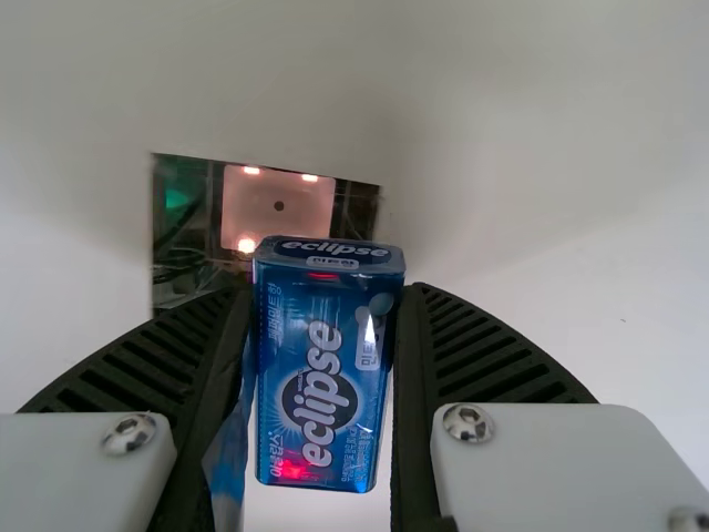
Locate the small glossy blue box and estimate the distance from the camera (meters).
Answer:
(324, 366), 0.117 meters

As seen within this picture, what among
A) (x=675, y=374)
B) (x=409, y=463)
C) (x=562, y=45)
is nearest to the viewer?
(x=409, y=463)

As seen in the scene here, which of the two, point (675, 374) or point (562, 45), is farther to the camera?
point (675, 374)

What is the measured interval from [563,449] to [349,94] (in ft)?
0.341

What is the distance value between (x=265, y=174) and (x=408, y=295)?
57 millimetres

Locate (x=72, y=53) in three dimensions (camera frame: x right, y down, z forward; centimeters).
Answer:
(-7.7, -5.6, 11.7)

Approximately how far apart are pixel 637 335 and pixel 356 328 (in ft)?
0.392

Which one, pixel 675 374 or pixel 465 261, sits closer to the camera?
pixel 465 261

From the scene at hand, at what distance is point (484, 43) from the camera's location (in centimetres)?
12.4

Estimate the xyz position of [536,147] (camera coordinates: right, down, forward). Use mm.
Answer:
(57, -35, 136)

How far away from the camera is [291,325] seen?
0.114m

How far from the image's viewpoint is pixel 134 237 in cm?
13.6

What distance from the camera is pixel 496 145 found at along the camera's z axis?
13.4 cm

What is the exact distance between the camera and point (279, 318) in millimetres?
114

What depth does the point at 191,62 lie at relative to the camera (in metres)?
0.120

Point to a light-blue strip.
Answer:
[227,466]

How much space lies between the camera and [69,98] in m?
0.120

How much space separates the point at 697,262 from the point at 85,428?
19.0 centimetres

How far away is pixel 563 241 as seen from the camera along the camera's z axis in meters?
0.148
